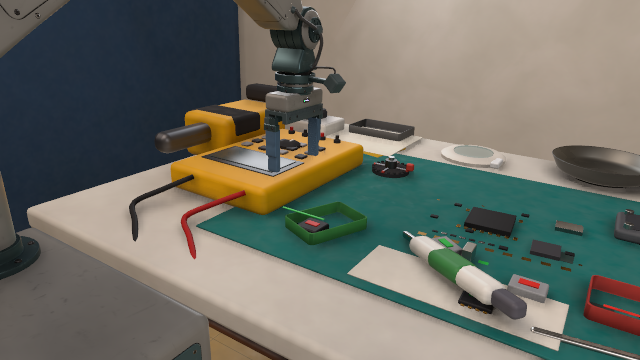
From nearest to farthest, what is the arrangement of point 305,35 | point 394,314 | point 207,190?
point 394,314 → point 305,35 → point 207,190

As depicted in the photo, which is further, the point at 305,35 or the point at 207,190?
the point at 207,190

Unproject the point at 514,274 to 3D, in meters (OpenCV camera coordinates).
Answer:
(0.316, 0.154, 0.745)

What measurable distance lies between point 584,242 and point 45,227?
1091 mm

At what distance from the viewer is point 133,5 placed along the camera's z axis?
2.559 metres

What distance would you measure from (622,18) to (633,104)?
392mm

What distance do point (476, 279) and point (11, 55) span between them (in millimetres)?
2300

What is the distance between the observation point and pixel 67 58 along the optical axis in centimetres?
232.0

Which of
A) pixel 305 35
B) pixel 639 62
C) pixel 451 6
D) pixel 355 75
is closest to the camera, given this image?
pixel 305 35

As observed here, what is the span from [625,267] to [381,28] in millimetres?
2156

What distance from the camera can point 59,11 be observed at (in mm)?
2240

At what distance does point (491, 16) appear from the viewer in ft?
7.682

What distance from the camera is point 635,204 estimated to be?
107.3cm

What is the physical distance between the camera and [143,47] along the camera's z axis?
2.667 m

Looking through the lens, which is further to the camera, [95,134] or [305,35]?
[95,134]

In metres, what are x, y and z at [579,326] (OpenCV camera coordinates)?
(0.368, 0.208, 0.650)

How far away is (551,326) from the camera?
64.5 centimetres

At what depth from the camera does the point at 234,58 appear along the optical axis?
3.301m

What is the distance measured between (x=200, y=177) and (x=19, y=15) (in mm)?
727

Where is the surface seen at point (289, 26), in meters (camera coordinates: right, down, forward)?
(-0.047, -0.235, 0.702)

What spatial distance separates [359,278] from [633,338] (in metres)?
0.389

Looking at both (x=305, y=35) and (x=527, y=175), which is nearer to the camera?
(x=305, y=35)

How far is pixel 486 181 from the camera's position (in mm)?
1193
